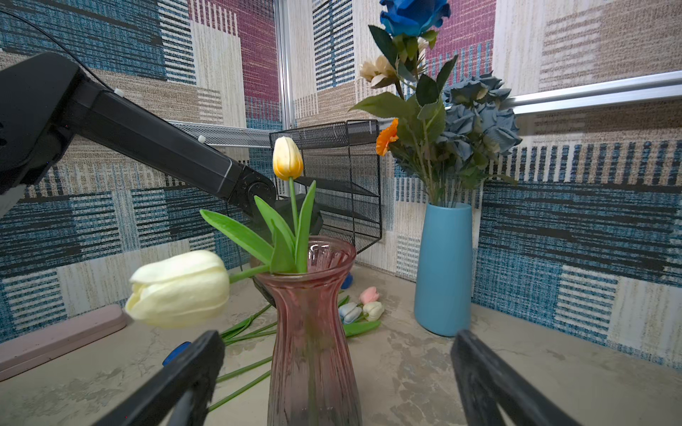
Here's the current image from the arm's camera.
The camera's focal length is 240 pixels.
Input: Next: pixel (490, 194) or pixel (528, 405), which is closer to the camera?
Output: pixel (528, 405)
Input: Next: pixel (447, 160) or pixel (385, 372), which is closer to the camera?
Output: pixel (385, 372)
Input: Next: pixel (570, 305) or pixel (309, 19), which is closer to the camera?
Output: pixel (570, 305)
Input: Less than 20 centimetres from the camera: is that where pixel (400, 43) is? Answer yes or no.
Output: no
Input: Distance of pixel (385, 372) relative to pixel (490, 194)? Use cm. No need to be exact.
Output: 40 centimetres
